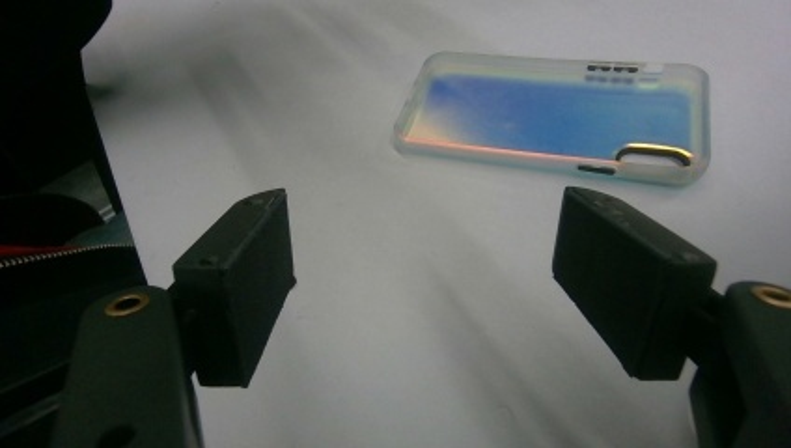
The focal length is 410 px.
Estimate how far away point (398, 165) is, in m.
0.218
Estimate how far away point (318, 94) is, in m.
0.269
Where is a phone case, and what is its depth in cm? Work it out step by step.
Location: (558, 112)
Endpoints: (401, 111), (710, 126)
Span in pixels = √((710 − 401)² + (126 − 111)²) = 309 px
Physical span ≈ 15.5 cm
Depth = focal length × physical span ÷ span in pixels = 410 × 15.5 ÷ 309 = 20.6 cm
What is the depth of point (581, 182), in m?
0.188
